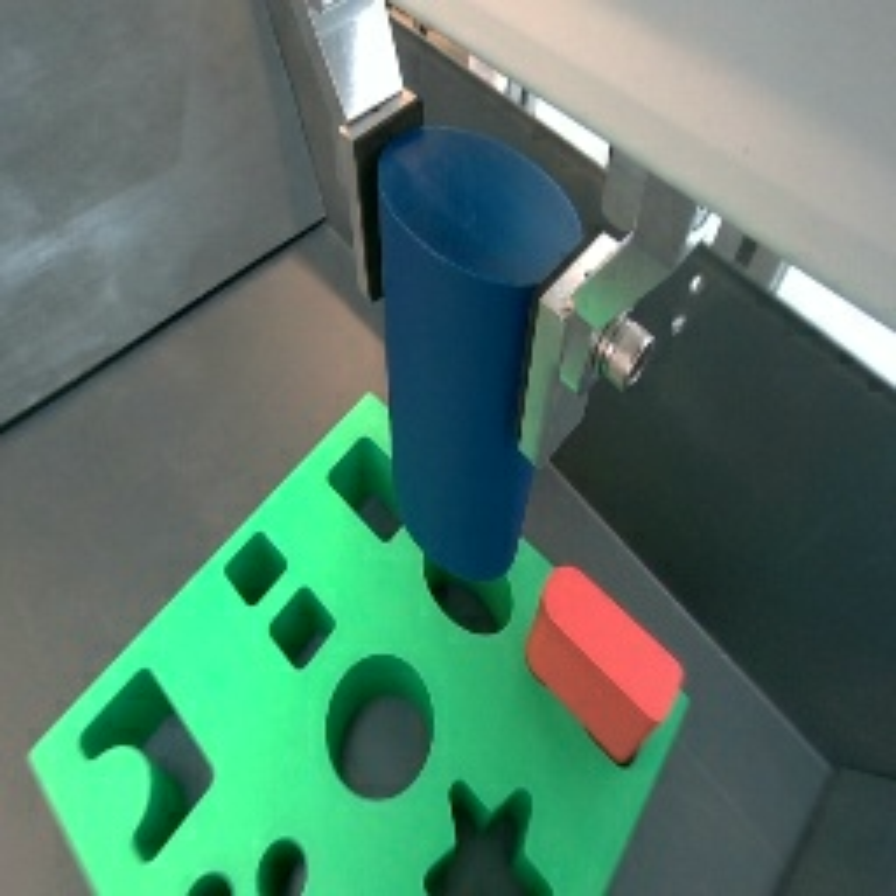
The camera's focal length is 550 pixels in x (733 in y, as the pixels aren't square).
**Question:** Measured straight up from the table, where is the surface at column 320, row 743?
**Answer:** 50 mm

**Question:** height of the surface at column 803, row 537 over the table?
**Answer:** 78 mm

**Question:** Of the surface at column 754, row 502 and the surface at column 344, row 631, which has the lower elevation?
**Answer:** the surface at column 344, row 631

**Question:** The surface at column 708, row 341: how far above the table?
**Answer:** 117 mm

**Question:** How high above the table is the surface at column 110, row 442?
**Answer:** 0 mm

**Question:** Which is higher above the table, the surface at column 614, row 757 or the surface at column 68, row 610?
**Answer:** the surface at column 614, row 757

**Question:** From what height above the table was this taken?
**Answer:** 327 mm

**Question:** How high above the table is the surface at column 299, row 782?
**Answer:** 50 mm

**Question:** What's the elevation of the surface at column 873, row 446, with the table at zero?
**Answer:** 128 mm

